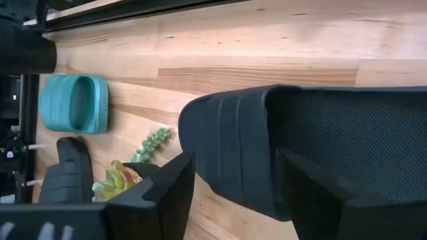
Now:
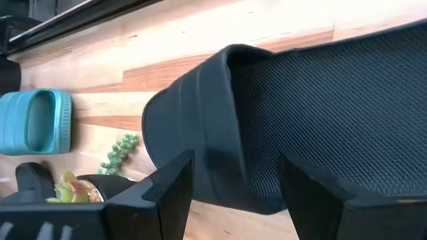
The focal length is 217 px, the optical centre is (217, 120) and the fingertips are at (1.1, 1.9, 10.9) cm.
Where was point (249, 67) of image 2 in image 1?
[281, 96]
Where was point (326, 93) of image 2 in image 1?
[345, 128]
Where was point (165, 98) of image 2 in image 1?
[204, 108]
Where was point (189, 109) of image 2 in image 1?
[228, 131]
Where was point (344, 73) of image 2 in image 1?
[361, 115]
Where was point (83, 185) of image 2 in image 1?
[129, 173]
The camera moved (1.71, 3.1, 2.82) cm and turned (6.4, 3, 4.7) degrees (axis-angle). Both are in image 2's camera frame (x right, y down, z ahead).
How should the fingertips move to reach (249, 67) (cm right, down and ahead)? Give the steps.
In image 1: (281, 96)
Lens distortion: small
Corrected for the turn = (281, 96) rotated by (-6.4, -3, -4.7) degrees = (267, 116)
Disparity in y = 116 - 67 = 49 px
Pixels from centre = 116 - 120 = -4 px
Depth = (focal length × move down - pixels from centre × move ahead) / disparity = (217 × 3.1 - (-4) × 2.82) / 49 = (672.7 - (-11.28)) / 49 = 683.98 / 49 = 14.0 cm
Right of the camera = (x - centre x) × depth / focal length = (249 - 217) × 14.0 / 217 = 2.1 cm
Down from the camera = (y - centre y) × depth / focal length = (67 - 120) × 14.0 / 217 = -3.4 cm
From the fingertips = (right, down, depth) - fingertips = (2.1, -3.4, 14.0) - (1.1, 1.9, 10.9) = (1.0, -5.3, 3.1) cm
Is that point where the fingertips would close? no
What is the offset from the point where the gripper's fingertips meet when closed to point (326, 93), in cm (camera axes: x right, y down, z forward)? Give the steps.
In image 1: (345, 128)
Lens distortion: small
Corrected for the turn = (345, 128) rotated by (-6.4, -3, -4.7) degrees = (332, 142)
Disparity in y = 142 - 93 = 49 px
Pixels from centre = 142 - 120 = 22 px
Depth = (focal length × move down - pixels from centre × move ahead) / disparity = (217 × 3.1 - 22 × 2.82) / 49 = (672.7 - 62.04) / 49 = 610.66 / 49 = 12.5 cm
Right of the camera = (x - centre x) × depth / focal length = (326 - 217) × 12.5 / 217 = 6.3 cm
Down from the camera = (y - centre y) × depth / focal length = (93 - 120) × 12.5 / 217 = -1.6 cm
From the fingertips = (right, down, depth) - fingertips = (6.3, -1.6, 12.5) - (1.1, 1.9, 10.9) = (5.2, -3.5, 1.6) cm
Is that point where the fingertips would close? no
